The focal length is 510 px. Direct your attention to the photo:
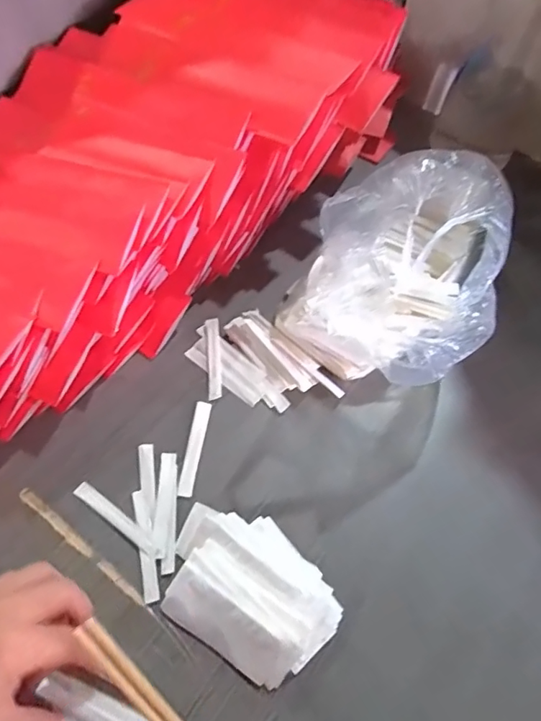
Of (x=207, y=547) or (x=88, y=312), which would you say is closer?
(x=207, y=547)

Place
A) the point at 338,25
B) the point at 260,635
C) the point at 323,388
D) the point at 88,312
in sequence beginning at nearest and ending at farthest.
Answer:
the point at 260,635 < the point at 88,312 < the point at 323,388 < the point at 338,25

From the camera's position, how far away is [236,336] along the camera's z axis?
1.751ft

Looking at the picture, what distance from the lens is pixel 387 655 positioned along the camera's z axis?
402mm

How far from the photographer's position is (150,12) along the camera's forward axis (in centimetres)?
58.7

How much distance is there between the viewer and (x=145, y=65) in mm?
553

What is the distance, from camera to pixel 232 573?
399 millimetres

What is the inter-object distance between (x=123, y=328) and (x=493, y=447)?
15.04 inches

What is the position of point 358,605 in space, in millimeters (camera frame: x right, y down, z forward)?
(72, 201, 423)

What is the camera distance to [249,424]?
0.496m

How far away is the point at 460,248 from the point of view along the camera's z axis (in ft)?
1.874

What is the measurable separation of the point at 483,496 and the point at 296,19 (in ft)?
1.776

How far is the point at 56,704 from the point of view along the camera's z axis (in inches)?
13.70

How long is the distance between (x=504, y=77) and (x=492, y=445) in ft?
1.569

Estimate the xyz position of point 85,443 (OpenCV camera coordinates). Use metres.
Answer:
(-0.170, 0.077, 0.474)

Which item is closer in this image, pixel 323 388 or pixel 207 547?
pixel 207 547

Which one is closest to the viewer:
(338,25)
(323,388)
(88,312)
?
(88,312)

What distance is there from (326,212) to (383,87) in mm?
163

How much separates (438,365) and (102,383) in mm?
313

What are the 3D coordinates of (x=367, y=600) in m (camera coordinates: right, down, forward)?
(0.081, 0.199, 0.426)

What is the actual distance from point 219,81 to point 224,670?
543mm

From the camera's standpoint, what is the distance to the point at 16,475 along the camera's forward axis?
0.455 m

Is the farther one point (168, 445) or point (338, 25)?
point (338, 25)
